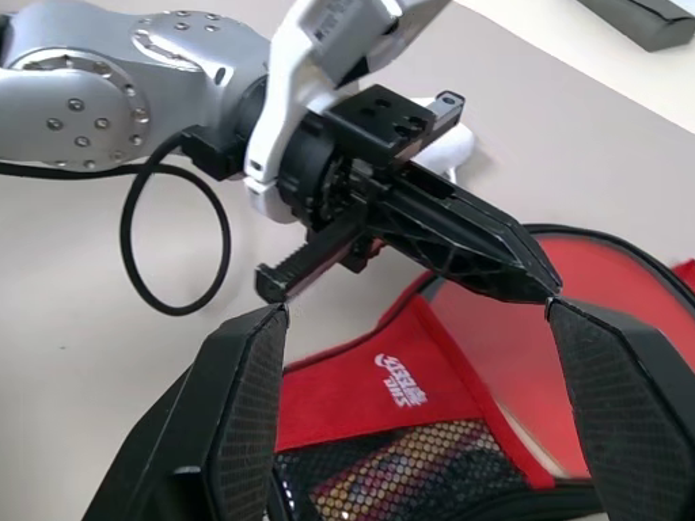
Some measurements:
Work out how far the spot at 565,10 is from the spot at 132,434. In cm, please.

About 72.3 cm.

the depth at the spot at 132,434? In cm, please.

About 6.6 cm.

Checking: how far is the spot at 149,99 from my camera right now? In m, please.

About 0.216 m.

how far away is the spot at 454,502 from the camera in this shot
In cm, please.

About 23.3 cm.

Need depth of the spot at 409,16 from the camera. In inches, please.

About 6.5 in.

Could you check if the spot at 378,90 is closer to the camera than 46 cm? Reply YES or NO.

YES.

